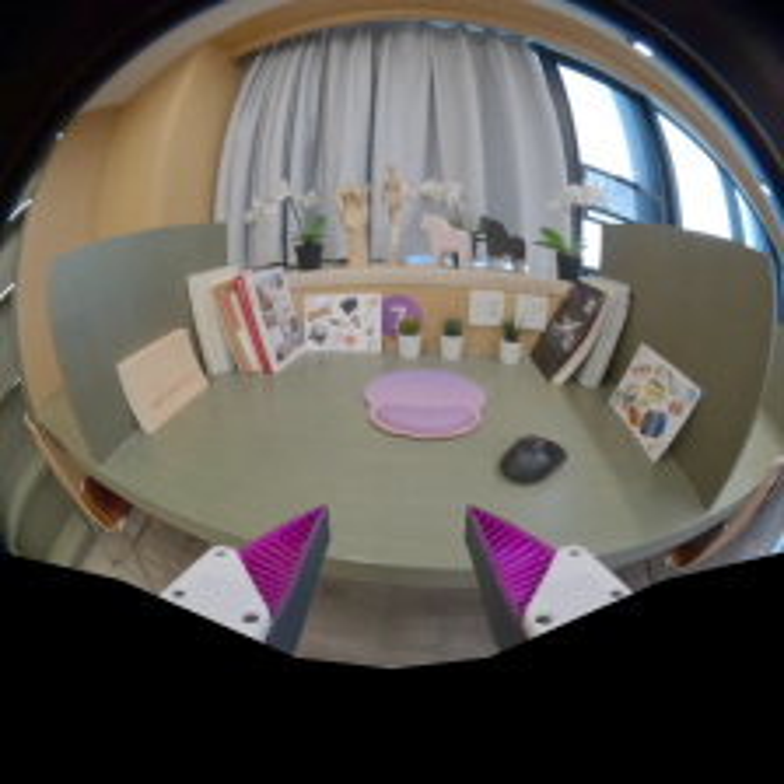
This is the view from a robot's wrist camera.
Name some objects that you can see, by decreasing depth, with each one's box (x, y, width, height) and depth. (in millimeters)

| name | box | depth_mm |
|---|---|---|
| book | [304, 294, 78, 60] | 785 |
| white orchid plant | [245, 178, 81, 67] | 773 |
| wooden mannequin figure | [382, 164, 34, 98] | 769 |
| pink horse figurine | [420, 214, 52, 56] | 738 |
| small potted plant | [399, 315, 21, 42] | 733 |
| white orchid plant | [420, 178, 46, 50] | 730 |
| small potted plant | [441, 318, 21, 42] | 725 |
| wooden mannequin figure | [336, 182, 35, 88] | 711 |
| small potted plant | [500, 318, 22, 46] | 710 |
| book | [245, 266, 59, 108] | 703 |
| book | [186, 266, 52, 108] | 692 |
| book | [214, 276, 38, 98] | 609 |
| book | [532, 280, 77, 105] | 602 |
| book | [578, 276, 52, 112] | 572 |
| white orchid plant | [536, 182, 70, 74] | 545 |
| beige card | [116, 329, 90, 105] | 499 |
| black computer mouse | [500, 434, 67, 49] | 362 |

